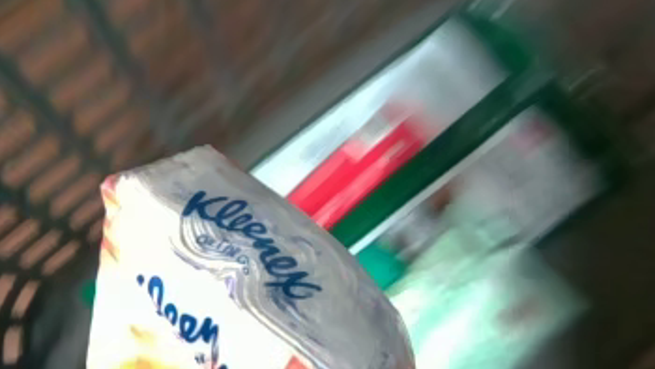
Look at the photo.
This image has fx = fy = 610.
the spot at pixel (315, 60) depth from viewpoint: 340 mm
the blurred red-and-green packet at (422, 180) depth from viewpoint: 338 mm
foreground pick, the tissue pack at (253, 300) vs the spot at pixel (635, 293): the tissue pack at (253, 300)
